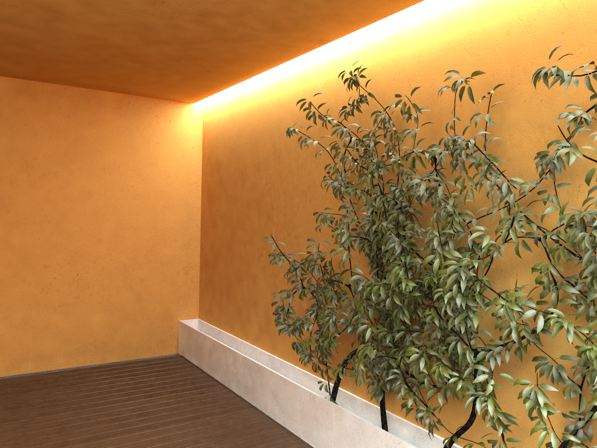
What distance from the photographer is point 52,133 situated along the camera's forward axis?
5.39 metres

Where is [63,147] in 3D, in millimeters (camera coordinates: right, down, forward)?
(-2477, -801, 5444)

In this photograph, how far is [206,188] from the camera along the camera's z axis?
616 cm

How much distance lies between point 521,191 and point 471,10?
3.59 ft

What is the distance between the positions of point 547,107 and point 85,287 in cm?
484

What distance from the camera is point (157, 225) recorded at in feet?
19.7

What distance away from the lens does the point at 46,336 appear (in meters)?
5.41

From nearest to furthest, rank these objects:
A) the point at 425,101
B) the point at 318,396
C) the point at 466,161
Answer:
the point at 466,161 → the point at 425,101 → the point at 318,396

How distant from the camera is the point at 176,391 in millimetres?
4882

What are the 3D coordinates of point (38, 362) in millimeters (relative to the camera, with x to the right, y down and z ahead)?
(-2708, 1440, 5378)

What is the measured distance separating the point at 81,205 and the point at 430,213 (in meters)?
3.95

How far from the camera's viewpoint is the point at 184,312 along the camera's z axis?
622 cm

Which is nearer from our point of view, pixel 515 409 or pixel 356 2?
pixel 515 409

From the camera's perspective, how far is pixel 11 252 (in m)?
5.22

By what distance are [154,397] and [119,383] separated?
56 centimetres

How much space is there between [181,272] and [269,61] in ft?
9.51

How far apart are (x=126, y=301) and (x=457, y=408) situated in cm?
405

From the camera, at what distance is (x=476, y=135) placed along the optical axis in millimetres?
2757

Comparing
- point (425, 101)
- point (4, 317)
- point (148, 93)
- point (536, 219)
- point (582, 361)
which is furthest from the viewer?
point (148, 93)

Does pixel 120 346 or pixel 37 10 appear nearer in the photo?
pixel 37 10

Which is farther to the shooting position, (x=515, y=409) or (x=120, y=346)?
(x=120, y=346)

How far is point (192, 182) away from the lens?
6.23 m

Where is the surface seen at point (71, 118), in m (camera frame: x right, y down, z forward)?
(-2.41, -1.12, 5.48)
